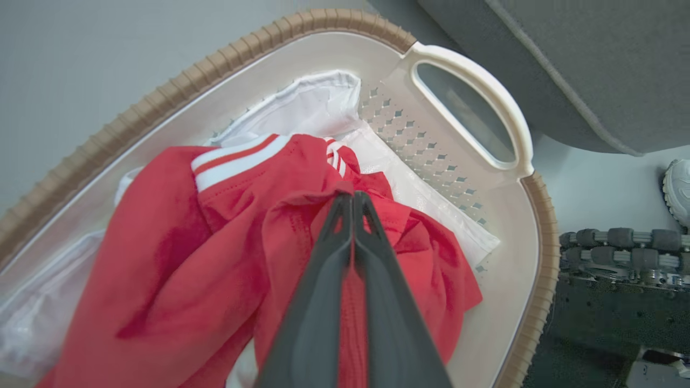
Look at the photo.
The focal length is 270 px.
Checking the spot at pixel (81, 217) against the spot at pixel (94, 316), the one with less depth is the spot at pixel (94, 316).
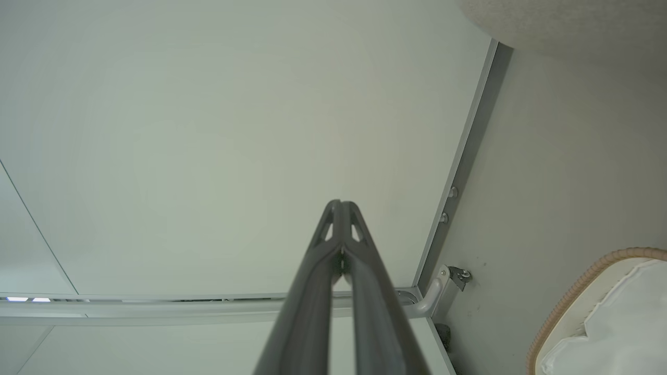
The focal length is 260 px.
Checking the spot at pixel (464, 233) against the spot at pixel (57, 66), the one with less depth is the spot at pixel (57, 66).
